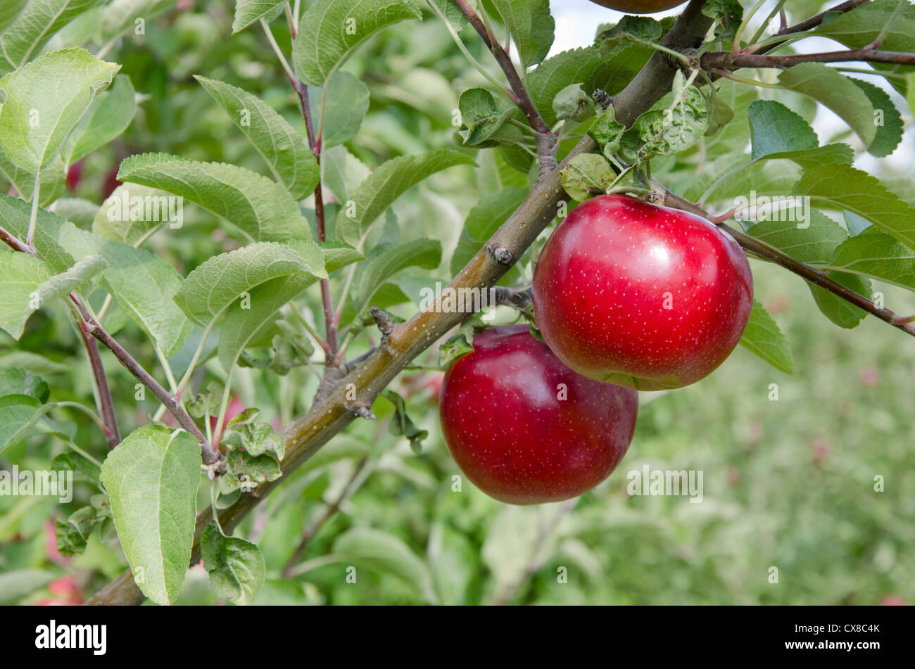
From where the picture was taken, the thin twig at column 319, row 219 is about 464 mm away.
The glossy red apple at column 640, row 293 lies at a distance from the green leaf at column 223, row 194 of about 153 mm.
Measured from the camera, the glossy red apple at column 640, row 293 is 378 mm away.
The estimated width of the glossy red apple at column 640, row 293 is 73 mm.
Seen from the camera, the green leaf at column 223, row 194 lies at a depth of 409 mm.
